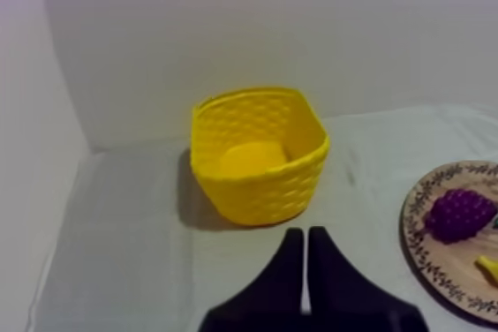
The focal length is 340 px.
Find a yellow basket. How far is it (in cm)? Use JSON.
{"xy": [264, 113], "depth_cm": 62.2}
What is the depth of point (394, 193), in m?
0.543
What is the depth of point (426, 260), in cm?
42.4
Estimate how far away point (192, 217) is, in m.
0.516
